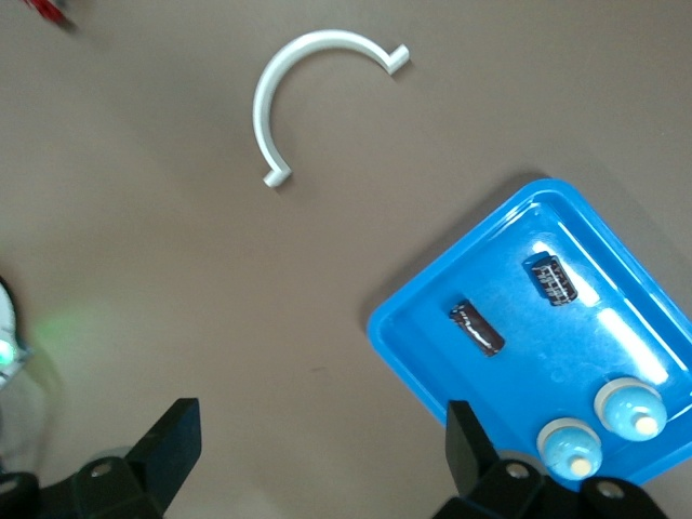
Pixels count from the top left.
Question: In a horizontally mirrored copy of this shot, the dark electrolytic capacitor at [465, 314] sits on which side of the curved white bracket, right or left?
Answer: Left

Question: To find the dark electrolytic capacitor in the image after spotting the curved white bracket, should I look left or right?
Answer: Right

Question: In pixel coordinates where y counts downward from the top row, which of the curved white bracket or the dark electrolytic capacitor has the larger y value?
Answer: The dark electrolytic capacitor

